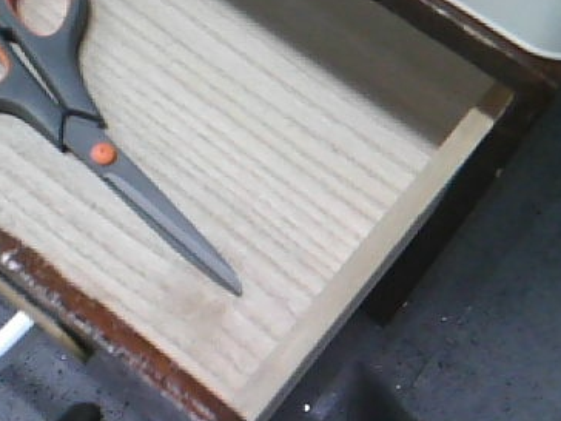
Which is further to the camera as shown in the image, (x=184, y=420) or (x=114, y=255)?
(x=114, y=255)

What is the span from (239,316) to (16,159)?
112mm

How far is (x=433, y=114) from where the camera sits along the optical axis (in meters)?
0.34

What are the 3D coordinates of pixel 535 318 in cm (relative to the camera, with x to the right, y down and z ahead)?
(14.1, 6.0, 43.4)

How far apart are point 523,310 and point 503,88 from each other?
0.21 metres

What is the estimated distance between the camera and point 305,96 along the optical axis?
0.34 m

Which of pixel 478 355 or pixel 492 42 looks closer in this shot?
pixel 492 42

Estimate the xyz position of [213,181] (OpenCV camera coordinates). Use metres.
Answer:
(-0.028, -0.012, 0.312)

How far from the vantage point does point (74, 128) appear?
0.31 meters

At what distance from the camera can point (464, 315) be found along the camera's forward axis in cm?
42.9

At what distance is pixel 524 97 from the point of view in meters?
0.25

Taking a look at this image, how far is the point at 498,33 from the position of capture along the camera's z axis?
24.7cm

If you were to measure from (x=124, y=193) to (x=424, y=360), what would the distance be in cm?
20.0

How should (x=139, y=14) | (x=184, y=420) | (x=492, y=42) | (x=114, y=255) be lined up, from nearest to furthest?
1. (x=184, y=420)
2. (x=492, y=42)
3. (x=114, y=255)
4. (x=139, y=14)

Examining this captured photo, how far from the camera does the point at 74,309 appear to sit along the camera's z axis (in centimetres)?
21.2

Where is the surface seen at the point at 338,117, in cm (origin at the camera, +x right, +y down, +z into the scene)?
(2.5, -4.0, 33.5)

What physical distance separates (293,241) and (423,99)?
0.09 meters

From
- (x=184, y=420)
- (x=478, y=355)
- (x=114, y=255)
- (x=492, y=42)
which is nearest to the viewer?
(x=184, y=420)

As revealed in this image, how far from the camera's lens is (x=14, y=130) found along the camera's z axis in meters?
0.31

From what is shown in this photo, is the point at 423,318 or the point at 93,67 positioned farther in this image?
the point at 423,318

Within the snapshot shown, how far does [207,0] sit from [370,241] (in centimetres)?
16.4

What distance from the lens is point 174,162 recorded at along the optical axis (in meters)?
0.31

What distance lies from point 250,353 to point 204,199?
68 millimetres
